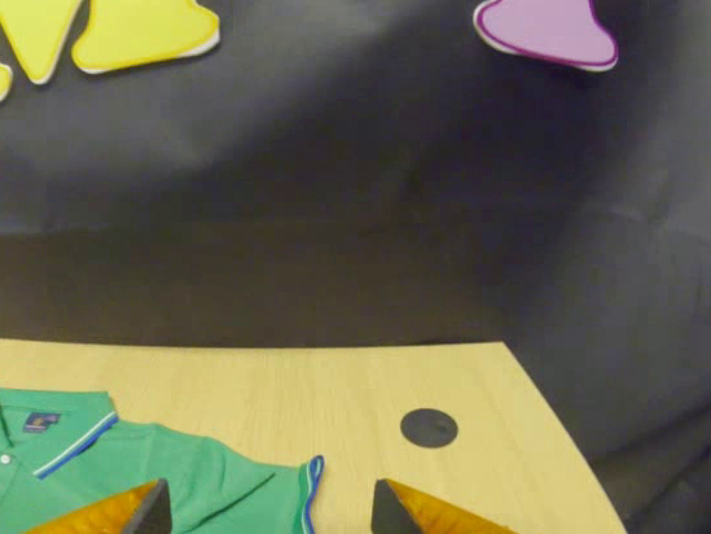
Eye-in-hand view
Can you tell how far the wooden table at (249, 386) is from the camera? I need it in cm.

Its depth is about 40 centimetres.

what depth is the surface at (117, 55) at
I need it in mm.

Looks like 280 millimetres.

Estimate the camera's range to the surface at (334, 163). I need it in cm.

35 centimetres or so.

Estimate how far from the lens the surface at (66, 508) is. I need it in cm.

It's about 20 centimetres away.

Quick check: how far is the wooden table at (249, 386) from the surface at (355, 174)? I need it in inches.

I get 10 inches.

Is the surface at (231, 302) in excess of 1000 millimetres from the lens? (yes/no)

no

